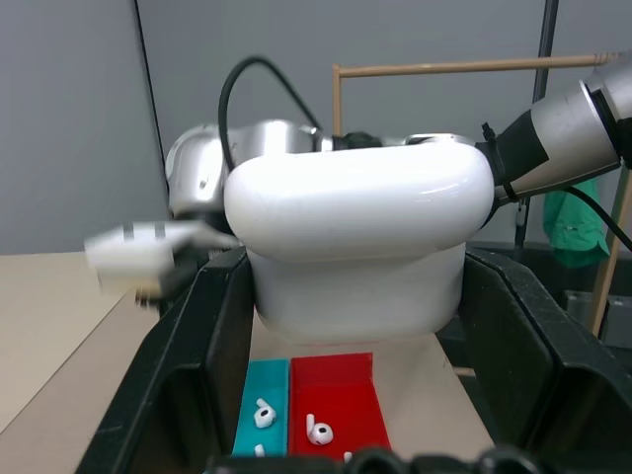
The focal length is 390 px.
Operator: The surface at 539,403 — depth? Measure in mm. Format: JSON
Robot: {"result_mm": 62}
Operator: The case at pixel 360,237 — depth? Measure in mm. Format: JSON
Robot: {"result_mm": 73}
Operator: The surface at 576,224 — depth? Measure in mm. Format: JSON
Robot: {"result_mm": 890}
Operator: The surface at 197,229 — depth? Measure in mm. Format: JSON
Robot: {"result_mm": 246}
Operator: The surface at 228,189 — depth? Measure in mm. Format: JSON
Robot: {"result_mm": 77}
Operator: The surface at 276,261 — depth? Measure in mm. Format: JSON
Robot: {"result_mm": 85}
